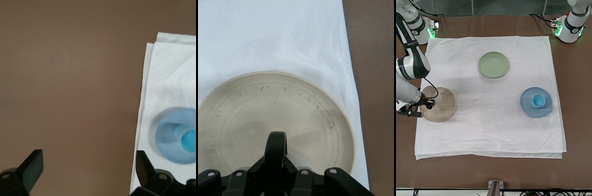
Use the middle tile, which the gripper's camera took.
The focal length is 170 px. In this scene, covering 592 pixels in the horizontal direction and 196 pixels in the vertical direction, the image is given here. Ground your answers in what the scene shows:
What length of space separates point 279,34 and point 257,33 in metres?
0.03

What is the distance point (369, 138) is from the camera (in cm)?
26.3

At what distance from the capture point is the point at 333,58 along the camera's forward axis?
0.23 metres

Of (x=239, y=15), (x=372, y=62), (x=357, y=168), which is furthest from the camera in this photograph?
(x=357, y=168)

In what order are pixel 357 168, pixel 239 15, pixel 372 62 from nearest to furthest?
pixel 239 15 < pixel 372 62 < pixel 357 168

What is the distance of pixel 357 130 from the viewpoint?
25.4 centimetres

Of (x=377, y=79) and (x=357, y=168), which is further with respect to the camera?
(x=357, y=168)

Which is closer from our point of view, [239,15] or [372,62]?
[239,15]

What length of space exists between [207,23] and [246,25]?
0.172ft

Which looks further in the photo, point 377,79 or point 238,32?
point 377,79

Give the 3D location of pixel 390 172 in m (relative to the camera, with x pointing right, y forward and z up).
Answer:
(0.150, 0.275, -0.119)

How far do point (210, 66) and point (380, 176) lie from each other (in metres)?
0.31

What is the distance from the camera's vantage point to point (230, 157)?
0.25 metres

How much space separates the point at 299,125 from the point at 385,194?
0.620ft

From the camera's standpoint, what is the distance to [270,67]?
0.755 feet

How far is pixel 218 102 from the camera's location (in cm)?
22.8

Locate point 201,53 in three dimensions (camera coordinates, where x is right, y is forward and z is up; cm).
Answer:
(-13.0, 22.5, 6.2)

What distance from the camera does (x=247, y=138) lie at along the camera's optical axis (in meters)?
0.25

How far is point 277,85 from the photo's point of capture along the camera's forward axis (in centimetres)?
23.0

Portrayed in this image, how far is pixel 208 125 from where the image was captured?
235 millimetres

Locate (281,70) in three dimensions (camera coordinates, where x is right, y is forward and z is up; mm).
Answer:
(-19, 232, 38)

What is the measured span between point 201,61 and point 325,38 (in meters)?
0.17

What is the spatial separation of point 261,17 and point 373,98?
191mm
